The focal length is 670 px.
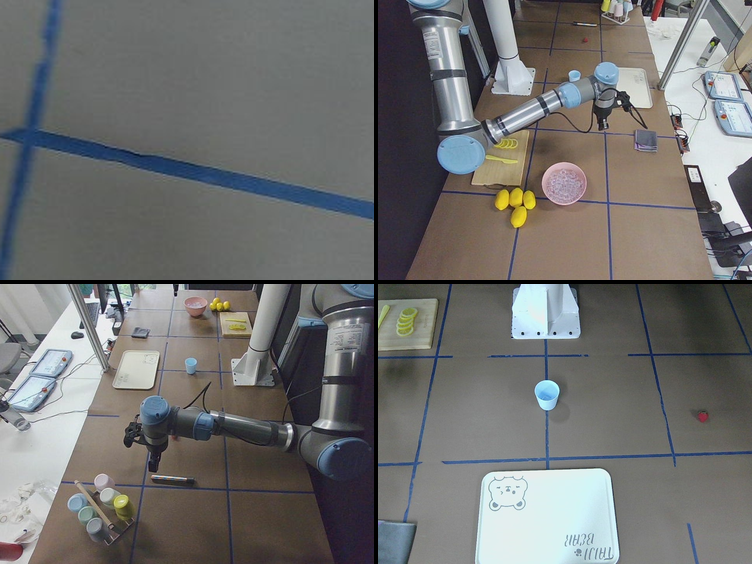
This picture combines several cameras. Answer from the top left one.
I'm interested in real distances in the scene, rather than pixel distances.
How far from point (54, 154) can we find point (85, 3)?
95 mm

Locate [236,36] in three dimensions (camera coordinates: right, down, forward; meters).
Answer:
(0.030, -0.062, 0.407)

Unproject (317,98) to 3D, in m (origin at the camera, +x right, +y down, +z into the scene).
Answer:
(0.077, -0.025, 0.405)

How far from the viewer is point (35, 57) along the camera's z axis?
411mm

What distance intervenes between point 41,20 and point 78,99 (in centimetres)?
5.5

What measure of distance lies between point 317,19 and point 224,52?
0.06 meters

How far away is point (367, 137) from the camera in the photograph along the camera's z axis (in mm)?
404

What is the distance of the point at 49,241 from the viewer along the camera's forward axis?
408mm

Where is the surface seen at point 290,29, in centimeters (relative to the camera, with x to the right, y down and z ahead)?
(6.2, -6.6, 40.6)

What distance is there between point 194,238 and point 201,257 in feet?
0.04

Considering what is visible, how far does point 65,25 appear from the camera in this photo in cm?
41.0

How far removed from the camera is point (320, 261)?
1.323 ft

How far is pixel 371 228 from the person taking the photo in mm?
403

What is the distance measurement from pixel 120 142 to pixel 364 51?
0.510 ft

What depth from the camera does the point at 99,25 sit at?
41.0 cm

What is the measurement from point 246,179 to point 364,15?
0.394 feet

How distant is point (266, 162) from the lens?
40.5 cm

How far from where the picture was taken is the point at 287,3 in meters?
0.41
